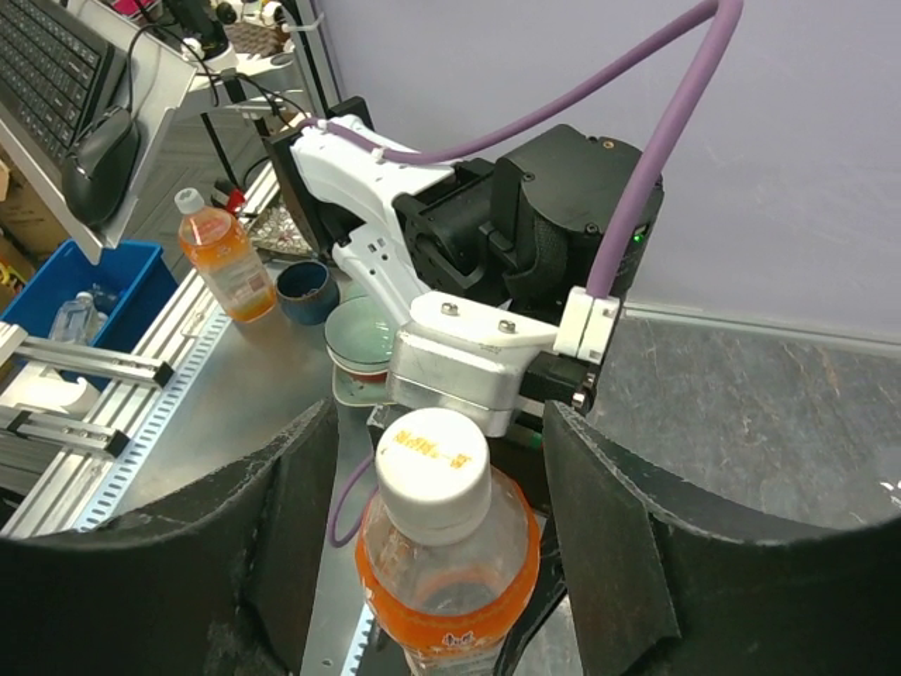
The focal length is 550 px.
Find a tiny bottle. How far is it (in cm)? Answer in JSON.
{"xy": [448, 555], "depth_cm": 15.2}
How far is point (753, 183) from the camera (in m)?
0.614
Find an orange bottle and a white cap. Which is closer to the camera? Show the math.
Orange bottle: pixel (214, 240), depth ≈ 69.7 cm
White cap: pixel (432, 465), depth ≈ 13.8 cm
Depths: 13.8 < 69.7
Answer: white cap
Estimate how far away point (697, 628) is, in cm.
6.2
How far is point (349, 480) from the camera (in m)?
0.631
